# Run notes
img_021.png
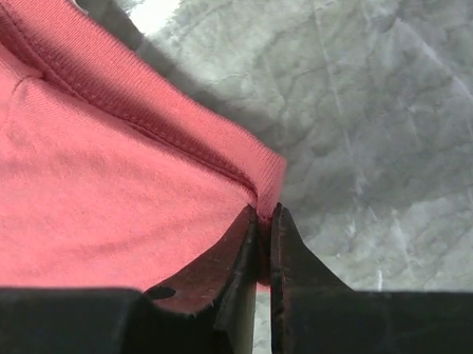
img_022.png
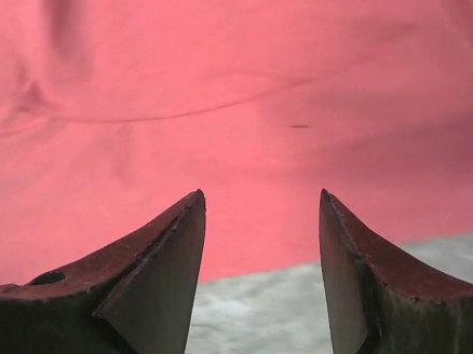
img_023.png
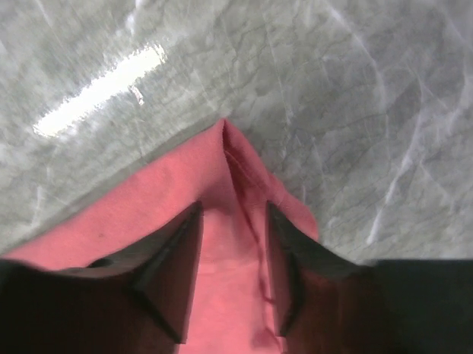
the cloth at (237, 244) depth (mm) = 173
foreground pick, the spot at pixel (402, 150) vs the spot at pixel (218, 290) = spot at pixel (402, 150)
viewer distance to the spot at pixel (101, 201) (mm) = 172
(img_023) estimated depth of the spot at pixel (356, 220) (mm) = 173
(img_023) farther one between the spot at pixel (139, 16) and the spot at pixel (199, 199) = spot at pixel (199, 199)
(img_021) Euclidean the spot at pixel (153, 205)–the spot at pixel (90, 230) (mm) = 30
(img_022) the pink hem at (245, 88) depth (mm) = 210
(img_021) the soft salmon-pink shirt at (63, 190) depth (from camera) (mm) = 161
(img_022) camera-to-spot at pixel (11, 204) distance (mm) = 264
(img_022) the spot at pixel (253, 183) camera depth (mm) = 223
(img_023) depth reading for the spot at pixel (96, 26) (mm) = 136
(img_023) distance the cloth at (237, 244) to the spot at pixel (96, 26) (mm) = 131
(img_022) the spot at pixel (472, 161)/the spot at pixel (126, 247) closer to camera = spot at pixel (126, 247)
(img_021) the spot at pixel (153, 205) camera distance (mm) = 158
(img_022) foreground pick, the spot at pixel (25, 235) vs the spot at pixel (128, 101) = spot at pixel (128, 101)
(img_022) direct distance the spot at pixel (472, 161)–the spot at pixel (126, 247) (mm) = 168
